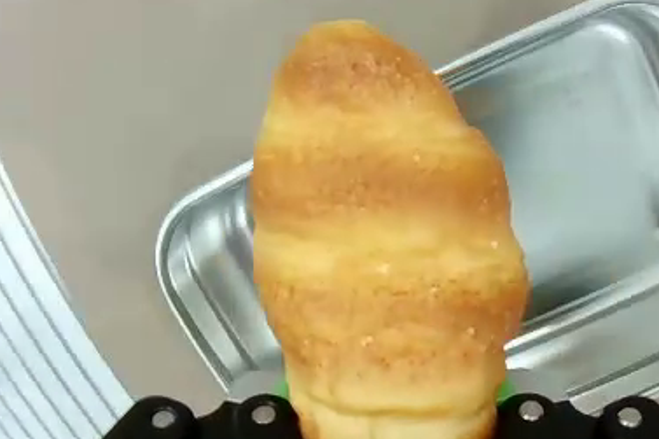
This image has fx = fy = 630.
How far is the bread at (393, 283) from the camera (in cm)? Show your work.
Physical span ≈ 4.3 cm
Endpoints: (266, 312), (522, 255)
Span in the image = √((522 − 266)² + (312 − 255)²) = 262 px
Distance = focal length × physical span / span in the image = 630 × 4.3 / 262 = 10.3 cm
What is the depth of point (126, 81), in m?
0.234
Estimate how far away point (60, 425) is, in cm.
46.6
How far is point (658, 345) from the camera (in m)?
0.202
